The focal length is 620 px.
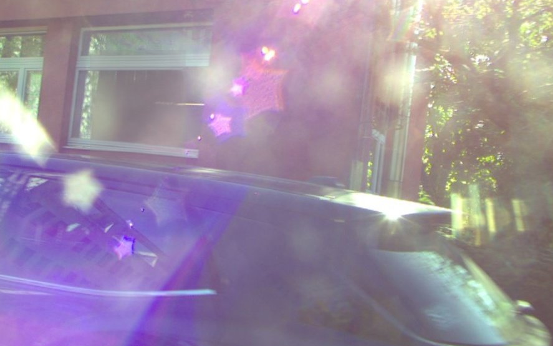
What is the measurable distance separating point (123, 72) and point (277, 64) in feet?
8.34

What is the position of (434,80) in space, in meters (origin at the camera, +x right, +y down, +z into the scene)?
(1.93, -1.11, 8.39)

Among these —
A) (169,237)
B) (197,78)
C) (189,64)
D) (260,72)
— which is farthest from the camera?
(197,78)

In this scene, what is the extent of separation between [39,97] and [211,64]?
3092 millimetres

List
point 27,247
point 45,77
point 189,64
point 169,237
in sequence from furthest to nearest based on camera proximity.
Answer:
point 45,77 > point 189,64 > point 169,237 > point 27,247

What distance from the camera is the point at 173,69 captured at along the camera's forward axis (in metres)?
8.86

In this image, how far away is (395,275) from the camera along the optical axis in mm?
1825

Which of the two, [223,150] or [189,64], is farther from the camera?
[189,64]

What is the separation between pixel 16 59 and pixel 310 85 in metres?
4.94

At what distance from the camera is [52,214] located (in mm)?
2480

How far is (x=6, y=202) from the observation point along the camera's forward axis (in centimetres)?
220

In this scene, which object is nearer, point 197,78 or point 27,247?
point 27,247

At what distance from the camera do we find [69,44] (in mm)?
9304

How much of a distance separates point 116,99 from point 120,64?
20.5 inches

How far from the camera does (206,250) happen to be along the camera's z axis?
6.13ft

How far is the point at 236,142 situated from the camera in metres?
8.04

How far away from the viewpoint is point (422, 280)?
5.83ft

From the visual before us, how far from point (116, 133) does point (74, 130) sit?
2.86 feet

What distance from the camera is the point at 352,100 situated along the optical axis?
37.4ft

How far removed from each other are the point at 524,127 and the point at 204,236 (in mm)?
6952

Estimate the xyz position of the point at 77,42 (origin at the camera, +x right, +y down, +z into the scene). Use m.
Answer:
(-3.14, -2.00, 9.44)

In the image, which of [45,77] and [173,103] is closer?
[173,103]

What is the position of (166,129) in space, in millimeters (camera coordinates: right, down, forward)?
(-1599, -605, 8792)
